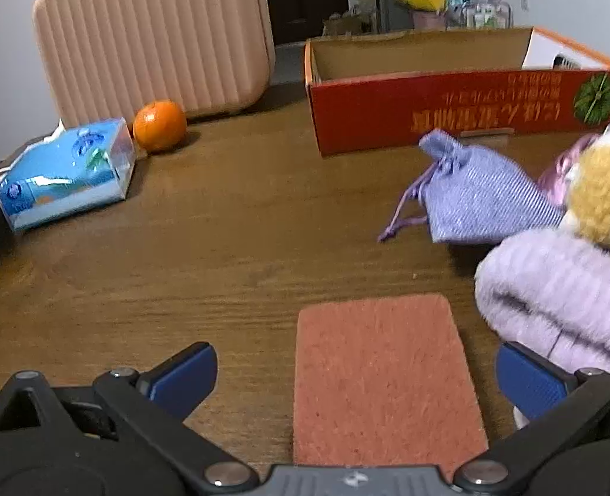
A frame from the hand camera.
Could you check if the blue tissue pack located at (67, 174) is closer to the camera than 20 cm?
No

What's the distance between the brown table located at (220, 227) and the purple drawstring pouch located at (478, 197) in centimeters? Just the number.
18.8

checking depth order, the pink hard case located at (155, 21) or the lilac fuzzy cloth located at (572, 309) nearer the camera?
lilac fuzzy cloth

Tell me which of the purple drawstring pouch located at (478, 197) and the reddish sponge located at (387, 377) is more distant from the lens.
purple drawstring pouch

Can you see whether the brown table located at (220, 227) or the surface at (246, 434) is farther from the camera?
brown table located at (220, 227)

